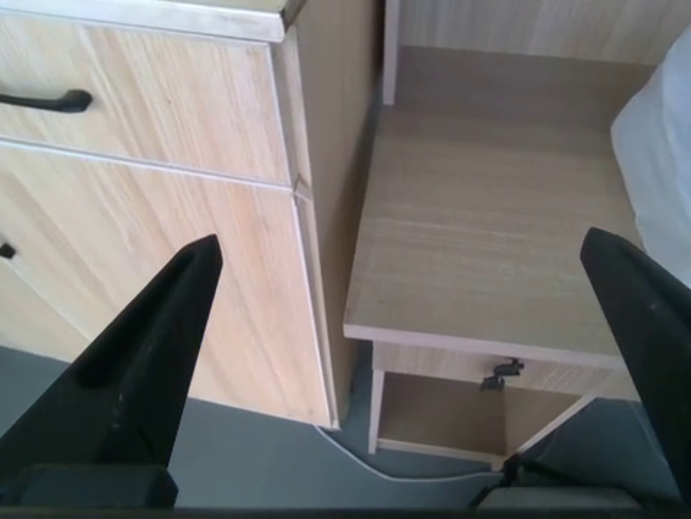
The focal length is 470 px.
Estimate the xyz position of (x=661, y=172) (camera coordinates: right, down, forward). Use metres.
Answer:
(0.296, -0.082, 0.446)

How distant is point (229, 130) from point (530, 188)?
333 mm

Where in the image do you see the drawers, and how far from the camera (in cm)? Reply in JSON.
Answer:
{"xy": [81, 172], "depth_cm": 42.3}

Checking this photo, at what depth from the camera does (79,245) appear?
0.54 meters

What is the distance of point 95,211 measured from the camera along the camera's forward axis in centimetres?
47.1

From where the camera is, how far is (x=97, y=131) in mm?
376

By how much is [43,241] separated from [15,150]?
0.16m

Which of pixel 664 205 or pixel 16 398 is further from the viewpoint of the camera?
pixel 16 398

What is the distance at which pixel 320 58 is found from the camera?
349mm

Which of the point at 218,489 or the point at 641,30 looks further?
the point at 218,489

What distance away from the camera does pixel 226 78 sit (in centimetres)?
30.6

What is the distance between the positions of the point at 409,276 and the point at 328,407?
0.47 m

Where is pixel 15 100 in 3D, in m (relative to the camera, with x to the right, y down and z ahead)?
(-0.235, -0.113, 0.345)

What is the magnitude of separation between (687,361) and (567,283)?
0.39 metres

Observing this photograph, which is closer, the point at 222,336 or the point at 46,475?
the point at 46,475

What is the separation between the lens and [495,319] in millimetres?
426

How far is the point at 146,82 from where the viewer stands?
0.32 meters

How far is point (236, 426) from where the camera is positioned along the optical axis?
1.04m
